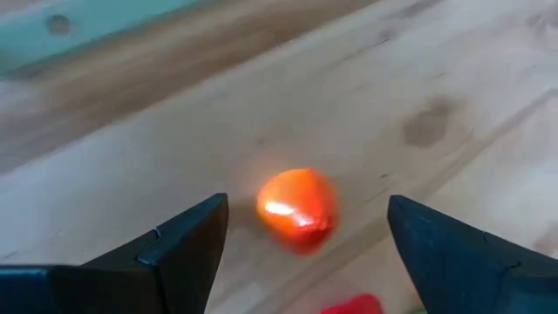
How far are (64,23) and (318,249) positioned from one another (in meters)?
0.127

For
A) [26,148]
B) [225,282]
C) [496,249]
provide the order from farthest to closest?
[225,282] → [26,148] → [496,249]

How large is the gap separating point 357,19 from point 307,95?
0.044 meters

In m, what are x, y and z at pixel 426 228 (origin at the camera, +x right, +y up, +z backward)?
(0.042, -0.020, -0.080)

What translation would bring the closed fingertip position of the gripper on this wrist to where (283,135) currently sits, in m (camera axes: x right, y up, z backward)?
(-0.009, 0.029, -0.009)

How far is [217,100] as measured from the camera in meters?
0.110

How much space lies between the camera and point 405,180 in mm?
139

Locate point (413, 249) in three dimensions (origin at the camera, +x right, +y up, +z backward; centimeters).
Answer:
(4.1, -2.8, -8.7)

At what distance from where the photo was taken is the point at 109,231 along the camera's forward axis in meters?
0.099

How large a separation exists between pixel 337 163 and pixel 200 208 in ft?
0.214

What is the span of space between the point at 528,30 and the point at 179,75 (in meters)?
0.197

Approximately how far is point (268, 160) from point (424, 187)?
83 mm

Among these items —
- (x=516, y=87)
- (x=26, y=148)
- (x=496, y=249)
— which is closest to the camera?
(x=496, y=249)

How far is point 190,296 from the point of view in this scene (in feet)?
0.243

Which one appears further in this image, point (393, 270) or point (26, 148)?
point (393, 270)

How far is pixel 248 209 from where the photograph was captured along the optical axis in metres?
0.115

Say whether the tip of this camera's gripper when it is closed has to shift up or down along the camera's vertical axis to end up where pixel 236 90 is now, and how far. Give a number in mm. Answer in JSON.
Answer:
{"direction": "up", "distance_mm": 47}

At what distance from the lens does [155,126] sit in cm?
10.3

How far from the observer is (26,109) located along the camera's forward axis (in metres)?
0.091

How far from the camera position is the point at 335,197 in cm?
12.7

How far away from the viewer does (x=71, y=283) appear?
1.46 inches

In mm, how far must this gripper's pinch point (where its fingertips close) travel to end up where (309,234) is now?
12

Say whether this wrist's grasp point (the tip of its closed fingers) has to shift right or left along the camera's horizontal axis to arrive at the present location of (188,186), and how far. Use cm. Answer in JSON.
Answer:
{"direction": "left", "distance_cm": 4.5}

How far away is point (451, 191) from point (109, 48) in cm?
16.8

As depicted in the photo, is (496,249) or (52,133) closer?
(496,249)

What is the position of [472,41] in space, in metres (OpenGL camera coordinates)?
(0.104, 0.064, -0.151)

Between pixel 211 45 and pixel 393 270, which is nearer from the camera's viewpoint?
pixel 211 45
